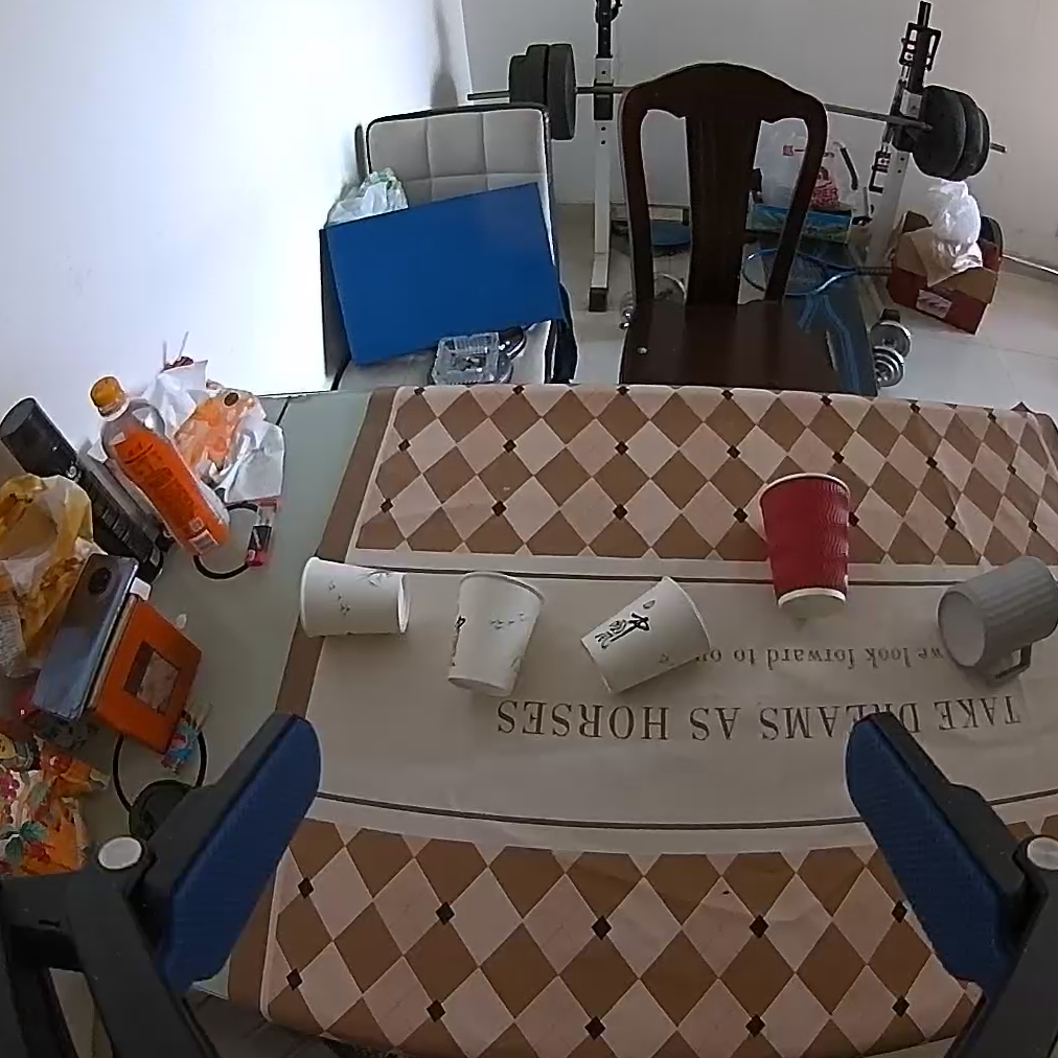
**Question:** Would moving the red cup at pixel (803, 511) rightward in the camera view bring it horizontally closer to the bottle at pixel (135, 440)?
A: yes
B: no
**Answer:** B

**Question:** To push the bottle at pixel (135, 440) away from the red cup at pixel (803, 511), which side of the bottle at pixel (135, 440) does my hand go on, right or left, from the camera's view?
A: right
B: left
**Answer:** A

**Question:** Looking from the bottom of the picture upward, is the white cup at pixel (658, 634) seen later than the bottle at pixel (135, 440)?
A: no
B: yes
**Answer:** A

